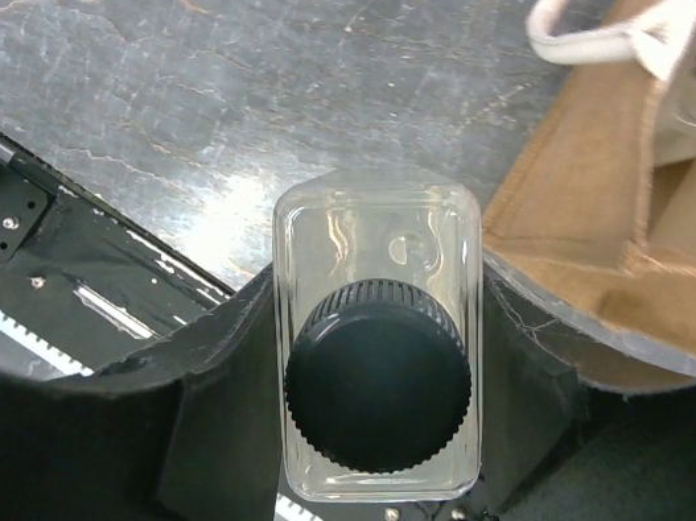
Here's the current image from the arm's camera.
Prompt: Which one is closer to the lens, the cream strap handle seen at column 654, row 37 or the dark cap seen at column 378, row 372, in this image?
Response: The dark cap sits closer.

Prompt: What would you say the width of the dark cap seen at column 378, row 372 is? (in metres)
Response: Roughly 0.036 metres.

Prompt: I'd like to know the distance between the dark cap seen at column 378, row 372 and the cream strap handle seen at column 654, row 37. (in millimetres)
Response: Approximately 170 millimetres.

